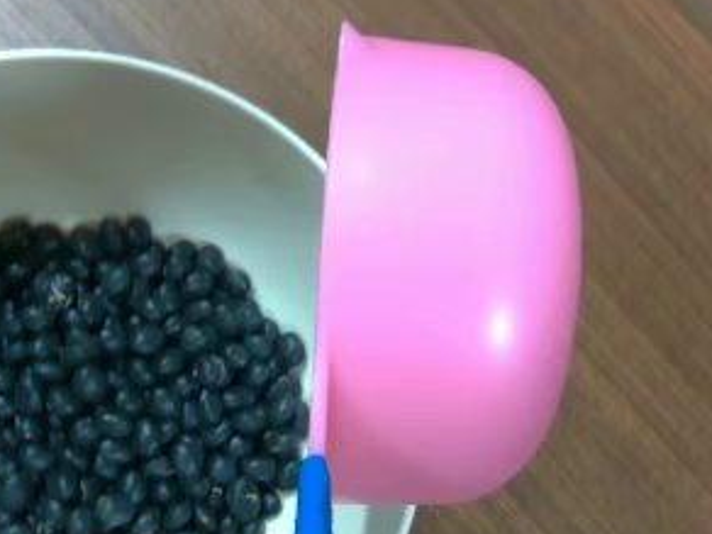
Is point (x=449, y=10) at a shallower depth than point (x=447, y=140)? Answer yes or no.
No
Is point (x=605, y=471) at a shallower depth than point (x=37, y=264)? Answer yes or no.
No
Is point (x=408, y=8) at a shallower depth than point (x=237, y=154)? Answer yes or no.
No
how far point (x=69, y=335) from point (x=237, y=154)
6.9 cm
Tell me the distance from the camera to point (x=69, y=335).
21.6 cm
